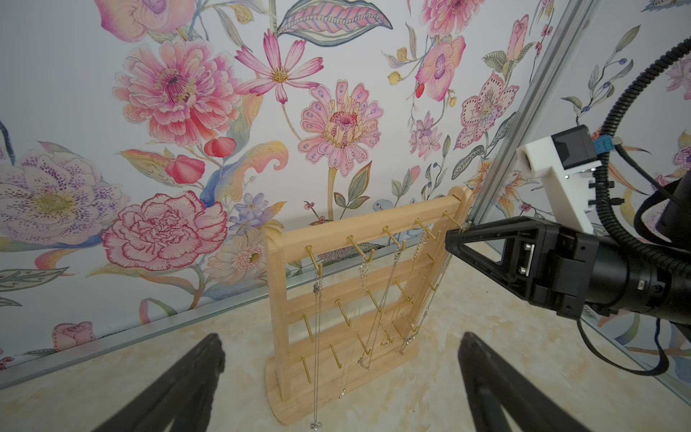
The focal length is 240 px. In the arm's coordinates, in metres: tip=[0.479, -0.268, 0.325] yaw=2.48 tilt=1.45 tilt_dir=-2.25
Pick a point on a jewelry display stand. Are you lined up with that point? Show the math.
Jewelry display stand: pixel (301, 243)
Spot straight below the gripper: below the image
Error right in the image ≈ -0.029 m
Error up in the image ≈ 0.101 m
Image right, in the arm's axes = (cos(yaw), sin(yaw)) = (cos(2.48), sin(2.48)) = (-0.789, 0.614)
Image up, in the arm's axes = (-sin(yaw), cos(yaw)) = (-0.614, -0.789)
Move = error right × image right + error up × image up = -0.029 × (-0.789, 0.614) + 0.101 × (-0.614, -0.789) = (-0.039, -0.097) m
Target = tip + move = (0.479, -0.268) + (-0.039, -0.097) = (0.440, -0.365) m
Length of the move = √((-0.039)² + (-0.097)²) = 0.105 m
Lined up (within 0.02 m)? 0.105 ≥ 0.02, so no
